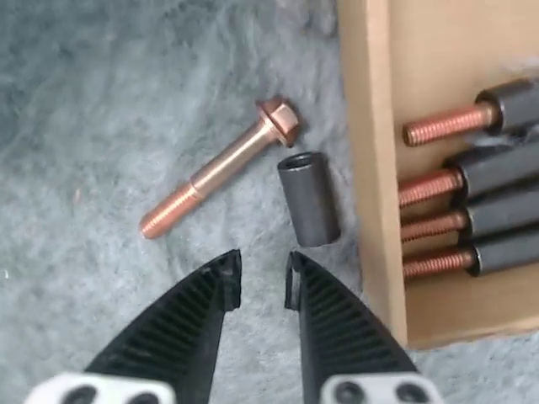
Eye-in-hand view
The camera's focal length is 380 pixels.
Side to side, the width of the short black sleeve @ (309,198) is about 2 cm.
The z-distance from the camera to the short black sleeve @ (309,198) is 14 cm.
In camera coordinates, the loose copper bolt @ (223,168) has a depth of 14 cm.
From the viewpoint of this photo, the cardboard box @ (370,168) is 12 cm away.
